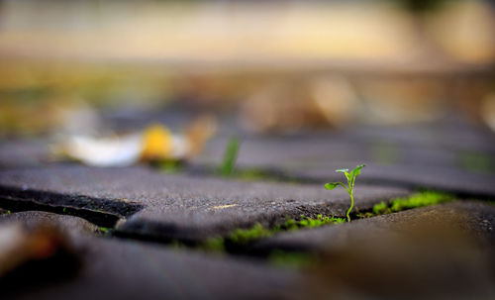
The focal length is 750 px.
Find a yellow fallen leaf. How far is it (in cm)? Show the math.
Position in the image: (156, 143)
Opposite edges: (152, 159), (161, 125)
Size in pixels = sqrt((161 - 152)^2 + (159 - 125)^2) = 35 px
Real size ≈ 2.8 cm
Distance from the camera = focal length * real size / size in pixels = 750 * 2.8 / 35 = 60.0 cm
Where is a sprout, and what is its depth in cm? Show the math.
Position in the image: (349, 184)
Opposite edges: (347, 169), (347, 221)
Size in pixels = 221 - 169 = 52 px
Real size ≈ 2.7 cm
Distance from the camera = focal length * real size / size in pixels = 750 * 2.7 / 52 = 38.9 cm
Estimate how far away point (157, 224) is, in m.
0.354
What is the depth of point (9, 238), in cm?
30.7
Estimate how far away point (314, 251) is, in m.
0.324
